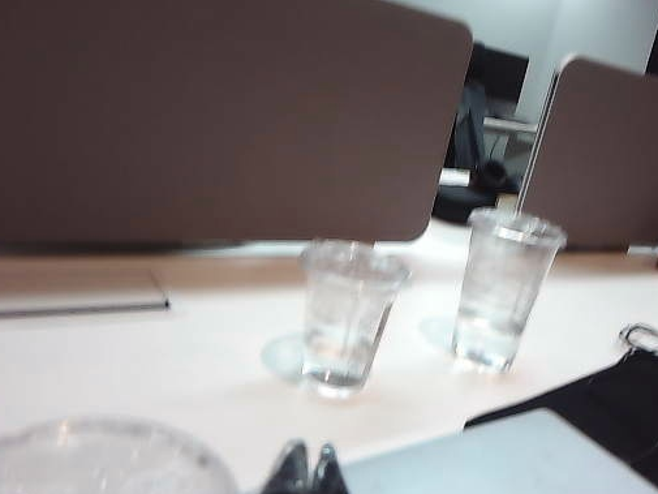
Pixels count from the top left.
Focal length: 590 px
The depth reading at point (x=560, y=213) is 41.7 inches.
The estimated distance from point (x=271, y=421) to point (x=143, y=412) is 3.6 inches.
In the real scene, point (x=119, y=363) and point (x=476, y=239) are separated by 13.3 inches, point to point.
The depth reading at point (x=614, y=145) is 41.1 inches.
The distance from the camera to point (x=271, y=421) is 18.1 inches.
